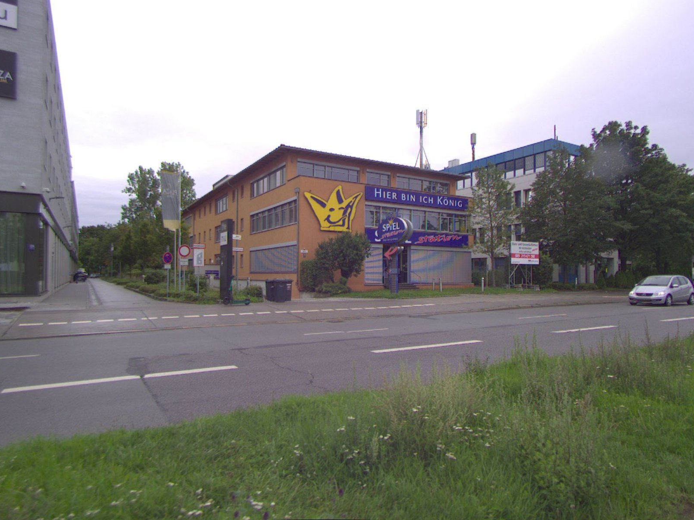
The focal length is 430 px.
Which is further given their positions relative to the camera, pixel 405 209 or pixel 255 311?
pixel 405 209

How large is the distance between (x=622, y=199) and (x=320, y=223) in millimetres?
24987

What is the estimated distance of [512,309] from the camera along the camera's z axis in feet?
60.8

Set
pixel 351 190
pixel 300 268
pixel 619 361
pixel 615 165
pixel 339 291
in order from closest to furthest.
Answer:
1. pixel 619 361
2. pixel 339 291
3. pixel 300 268
4. pixel 351 190
5. pixel 615 165

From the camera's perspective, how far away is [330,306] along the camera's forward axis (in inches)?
710

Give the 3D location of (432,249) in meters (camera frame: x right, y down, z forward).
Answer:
(7.16, -0.81, 36.42)

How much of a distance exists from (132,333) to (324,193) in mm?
21212

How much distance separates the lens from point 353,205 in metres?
32.0

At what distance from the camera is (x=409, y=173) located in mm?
37964

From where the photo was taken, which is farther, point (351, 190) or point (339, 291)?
point (351, 190)

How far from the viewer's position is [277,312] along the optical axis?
1592cm

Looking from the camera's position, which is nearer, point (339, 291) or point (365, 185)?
point (339, 291)

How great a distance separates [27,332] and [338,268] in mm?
21856

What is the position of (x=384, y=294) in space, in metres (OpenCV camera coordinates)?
(2.04, 1.82, 23.75)

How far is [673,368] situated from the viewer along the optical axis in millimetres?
4701

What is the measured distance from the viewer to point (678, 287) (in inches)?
927

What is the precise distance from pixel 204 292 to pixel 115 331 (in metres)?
7.83

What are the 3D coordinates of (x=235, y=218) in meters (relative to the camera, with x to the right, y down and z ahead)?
(-10.96, -3.93, 41.48)

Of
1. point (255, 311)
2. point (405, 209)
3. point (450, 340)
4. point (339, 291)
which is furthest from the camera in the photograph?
point (405, 209)

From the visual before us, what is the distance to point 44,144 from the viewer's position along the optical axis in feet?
71.0

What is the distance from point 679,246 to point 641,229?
498cm

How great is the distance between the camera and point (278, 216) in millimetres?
32872

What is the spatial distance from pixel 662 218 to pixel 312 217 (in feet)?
88.1
